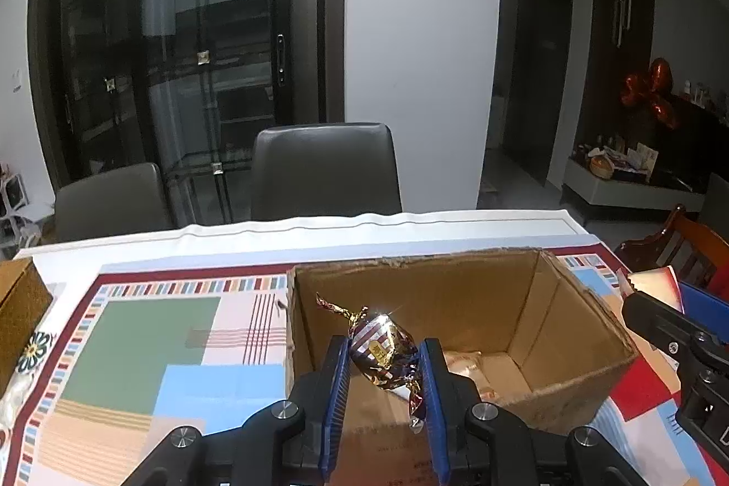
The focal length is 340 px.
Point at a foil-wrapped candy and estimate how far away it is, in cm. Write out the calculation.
Pixel: (383, 350)
Endpoints: (360, 370), (405, 330)
Span in the image = sqrt((405 - 360)^2 + (370 - 330)^2) = 60 px
Actual span ≈ 2.1 cm
Depth = focal length * actual span / span in the image = 340 * 2.1 / 60 = 11.9 cm
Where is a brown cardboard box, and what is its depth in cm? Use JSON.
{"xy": [552, 348], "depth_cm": 28.8}
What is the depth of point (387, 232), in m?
0.595
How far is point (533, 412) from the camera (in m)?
0.176
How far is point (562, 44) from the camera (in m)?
2.041
